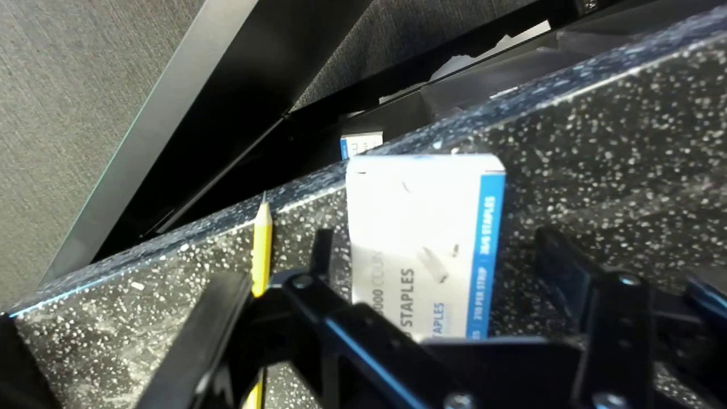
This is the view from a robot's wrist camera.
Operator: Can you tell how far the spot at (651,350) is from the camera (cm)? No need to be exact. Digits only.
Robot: 9
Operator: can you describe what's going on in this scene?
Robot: a white and blue box of staples and a yellow pencil are on a dark speckled surface, with black gripper parts in the foreground. beyond the edge there's an open black drawer-like space with a small white and blue box and some torn white paper or label in it. a grey textured surface, maybe carpet, fills the top left.
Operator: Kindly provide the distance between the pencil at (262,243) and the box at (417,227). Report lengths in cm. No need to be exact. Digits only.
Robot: 7
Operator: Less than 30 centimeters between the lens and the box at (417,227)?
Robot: yep
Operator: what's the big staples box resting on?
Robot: a dark speckled countertop
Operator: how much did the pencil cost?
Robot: can't tell from the photo
